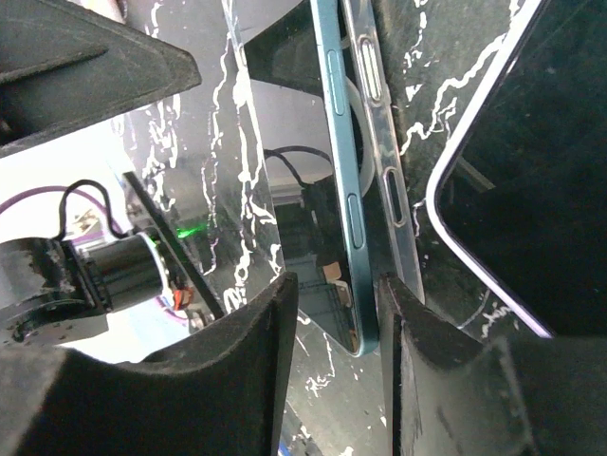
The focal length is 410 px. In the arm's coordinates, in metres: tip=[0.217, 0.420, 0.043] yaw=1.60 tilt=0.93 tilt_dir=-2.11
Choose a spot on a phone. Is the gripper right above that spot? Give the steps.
Phone: at (294, 54)
Going straight down, the gripper lands at: (345, 276)
Error right in the picture ≈ -0.038 m
Error up in the picture ≈ 0.074 m
Picture right, in the arm's axes = (cos(yaw), sin(yaw)) = (cos(1.60), sin(1.60)) = (-0.029, 1.000)
Picture up, in the arm's axes = (-sin(yaw), cos(yaw)) = (-1.000, -0.029)
Move = error right × picture right + error up × picture up = -0.038 × (-0.029, 1.000) + 0.074 × (-1.000, -0.029) = (-0.073, -0.040) m
New position = tip + move = (0.217, 0.420) + (-0.073, -0.040) = (0.144, 0.380) m
Length of the move = √((-0.073)² + (-0.040)²) = 0.083 m
Lined up (within 0.02 m)? 0.083 ≥ 0.02, so no
